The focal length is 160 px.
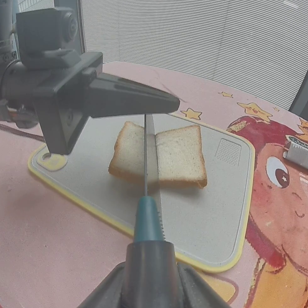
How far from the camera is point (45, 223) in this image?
0.409 feet

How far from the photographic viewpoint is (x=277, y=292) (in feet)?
0.279

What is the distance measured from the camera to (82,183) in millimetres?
158

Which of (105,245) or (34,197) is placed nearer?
(105,245)

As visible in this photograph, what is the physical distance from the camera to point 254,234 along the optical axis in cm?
12.6

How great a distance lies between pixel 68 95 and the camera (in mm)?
93

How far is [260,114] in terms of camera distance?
317 millimetres

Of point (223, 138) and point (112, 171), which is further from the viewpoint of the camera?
point (223, 138)

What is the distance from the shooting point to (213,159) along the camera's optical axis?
0.193 m

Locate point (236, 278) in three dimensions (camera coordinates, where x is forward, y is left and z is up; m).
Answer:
(0.098, -0.067, -0.097)

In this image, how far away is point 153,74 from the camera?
1.433 feet

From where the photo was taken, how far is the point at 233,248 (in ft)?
0.375

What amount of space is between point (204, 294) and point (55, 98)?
12.3cm

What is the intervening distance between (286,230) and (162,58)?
1.034 meters

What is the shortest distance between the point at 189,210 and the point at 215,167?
0.069 metres

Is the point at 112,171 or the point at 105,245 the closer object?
the point at 105,245

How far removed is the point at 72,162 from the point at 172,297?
0.564 feet

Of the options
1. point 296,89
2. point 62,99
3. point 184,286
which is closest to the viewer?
point 184,286

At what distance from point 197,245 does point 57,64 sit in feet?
0.549

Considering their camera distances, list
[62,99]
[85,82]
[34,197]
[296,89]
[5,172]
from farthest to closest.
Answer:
[296,89]
[5,172]
[34,197]
[85,82]
[62,99]

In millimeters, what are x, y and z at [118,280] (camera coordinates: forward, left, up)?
(63, 18, -60)

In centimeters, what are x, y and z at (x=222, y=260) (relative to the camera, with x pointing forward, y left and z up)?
(10.7, -5.5, -8.3)

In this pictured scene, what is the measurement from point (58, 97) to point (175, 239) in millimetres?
129
